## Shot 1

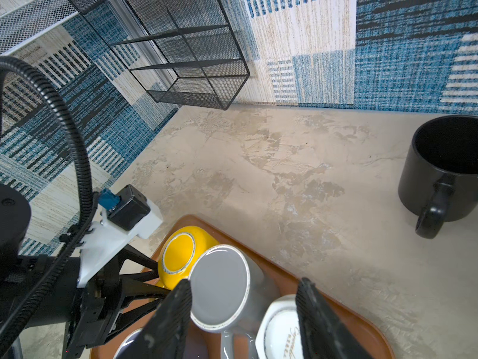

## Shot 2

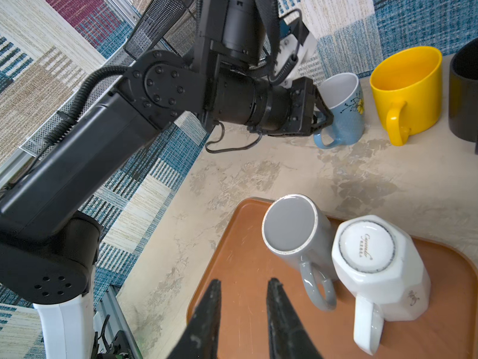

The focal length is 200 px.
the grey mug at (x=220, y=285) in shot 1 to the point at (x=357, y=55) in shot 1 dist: 432 millimeters
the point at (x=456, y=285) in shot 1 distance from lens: 218 millimeters
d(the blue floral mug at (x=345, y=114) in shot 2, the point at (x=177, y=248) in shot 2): 509 millimeters
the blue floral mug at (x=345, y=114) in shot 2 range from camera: 324 millimeters
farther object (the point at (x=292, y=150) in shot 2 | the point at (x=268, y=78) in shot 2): the point at (x=292, y=150) in shot 2
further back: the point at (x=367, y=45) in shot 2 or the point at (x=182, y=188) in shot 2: the point at (x=182, y=188) in shot 2
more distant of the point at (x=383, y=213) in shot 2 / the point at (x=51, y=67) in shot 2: the point at (x=51, y=67) in shot 2
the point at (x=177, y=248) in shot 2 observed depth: 571 millimeters
